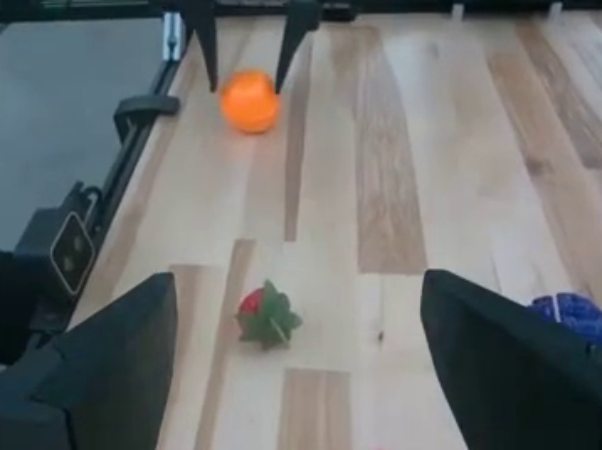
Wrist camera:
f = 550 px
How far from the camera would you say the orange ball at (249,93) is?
Approx. 47.0 cm

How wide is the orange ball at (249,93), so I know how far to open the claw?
Approx. 5.2 cm

